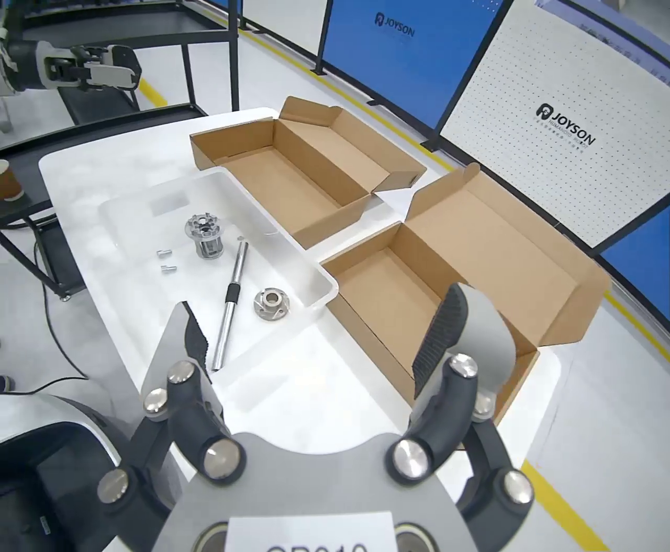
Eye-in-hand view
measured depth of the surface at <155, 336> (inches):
13.3
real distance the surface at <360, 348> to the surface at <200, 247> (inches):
11.9
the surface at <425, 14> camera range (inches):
67.6
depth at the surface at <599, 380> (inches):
45.3
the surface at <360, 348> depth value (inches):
15.1
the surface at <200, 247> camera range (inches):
16.3
